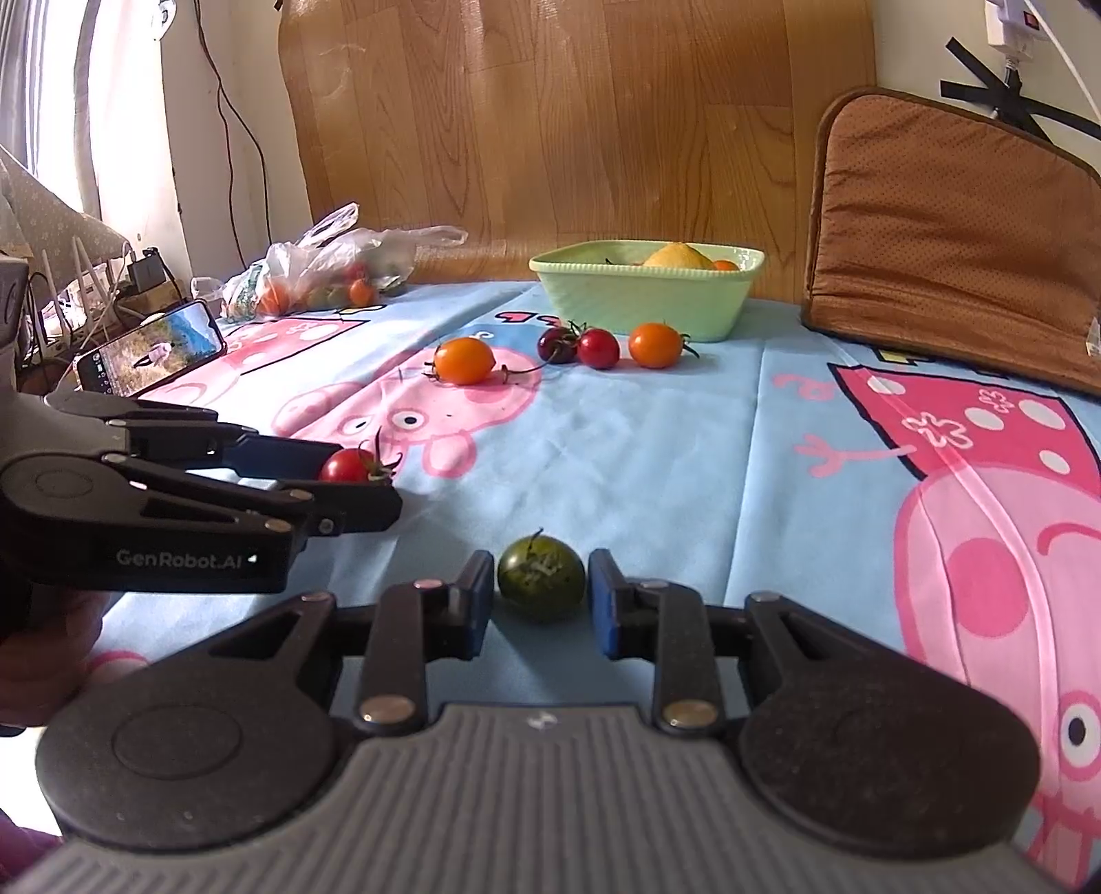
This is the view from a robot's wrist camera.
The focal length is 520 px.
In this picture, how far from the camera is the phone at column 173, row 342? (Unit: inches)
It's 16.2 in away.

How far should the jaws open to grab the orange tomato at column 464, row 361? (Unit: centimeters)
Somewhere near 3.8 cm.

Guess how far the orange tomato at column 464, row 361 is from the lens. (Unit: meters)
0.298 m from the camera.

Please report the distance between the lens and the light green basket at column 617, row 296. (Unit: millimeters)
Maybe 346 mm.

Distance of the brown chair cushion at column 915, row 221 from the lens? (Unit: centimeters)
Somewhere near 35.9 cm.

